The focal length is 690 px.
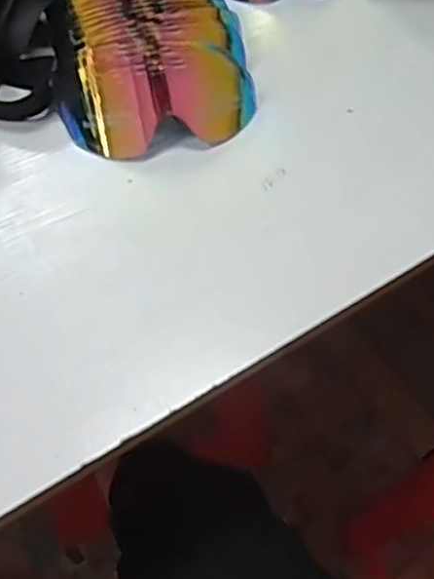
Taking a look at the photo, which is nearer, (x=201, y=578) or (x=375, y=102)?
(x=375, y=102)

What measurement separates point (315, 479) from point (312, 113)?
735mm

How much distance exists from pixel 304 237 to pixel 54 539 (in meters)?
0.791

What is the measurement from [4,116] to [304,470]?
0.774 meters

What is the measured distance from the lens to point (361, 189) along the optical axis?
43.7 cm

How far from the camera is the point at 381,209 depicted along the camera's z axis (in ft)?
1.405

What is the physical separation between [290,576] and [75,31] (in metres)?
0.438

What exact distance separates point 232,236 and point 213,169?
0.047 meters

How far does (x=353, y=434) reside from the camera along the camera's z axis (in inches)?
44.76

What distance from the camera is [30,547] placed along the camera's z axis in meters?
1.045

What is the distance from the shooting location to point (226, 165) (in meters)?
0.451

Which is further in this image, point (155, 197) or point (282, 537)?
point (282, 537)

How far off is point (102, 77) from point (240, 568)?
37.7 cm

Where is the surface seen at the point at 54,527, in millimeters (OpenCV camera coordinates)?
(-239, 355, 1053)

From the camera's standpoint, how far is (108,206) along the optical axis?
0.447 meters

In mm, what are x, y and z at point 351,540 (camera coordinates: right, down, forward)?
(198, 364, 1002)

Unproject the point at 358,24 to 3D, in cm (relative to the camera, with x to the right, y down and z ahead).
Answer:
(11.1, -20.7, 52.8)

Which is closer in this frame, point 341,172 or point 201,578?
point 341,172

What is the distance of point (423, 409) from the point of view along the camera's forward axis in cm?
112.2

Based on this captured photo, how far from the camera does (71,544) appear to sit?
3.454 ft

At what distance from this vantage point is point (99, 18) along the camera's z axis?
494 mm
